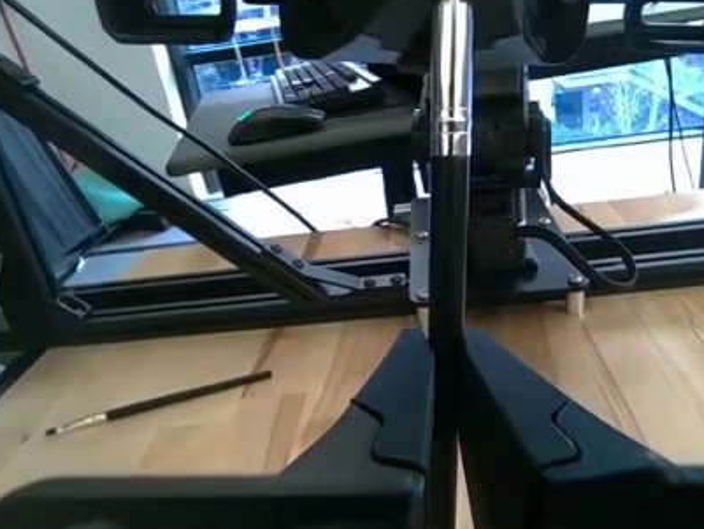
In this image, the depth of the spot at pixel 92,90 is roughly 301.7 cm.
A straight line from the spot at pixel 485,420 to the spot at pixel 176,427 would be 31.7 cm long.
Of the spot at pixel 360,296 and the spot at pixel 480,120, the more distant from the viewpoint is the spot at pixel 360,296.
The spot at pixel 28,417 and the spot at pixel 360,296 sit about 23.5 cm from each other.
